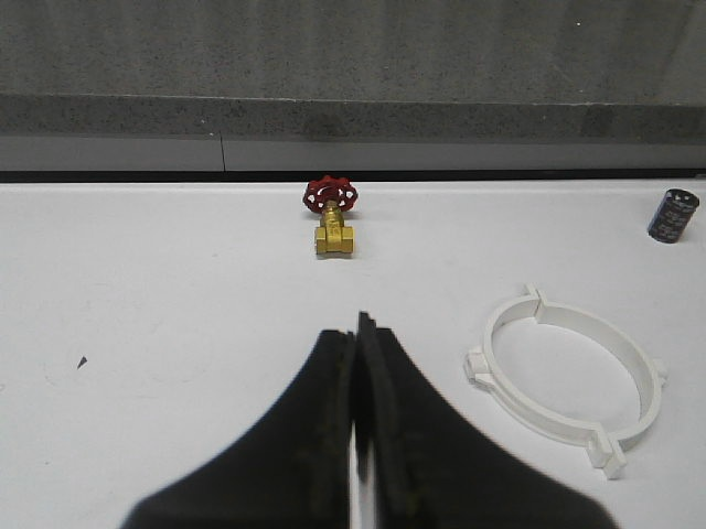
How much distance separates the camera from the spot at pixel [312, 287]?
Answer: The spot at pixel [312, 287] sits about 461 mm away.
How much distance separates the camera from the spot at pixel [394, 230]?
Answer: The spot at pixel [394, 230] sits about 527 mm away.
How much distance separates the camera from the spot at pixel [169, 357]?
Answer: The spot at pixel [169, 357] sits about 396 mm away.
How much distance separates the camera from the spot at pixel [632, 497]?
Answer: The spot at pixel [632, 497] sits about 334 mm away.
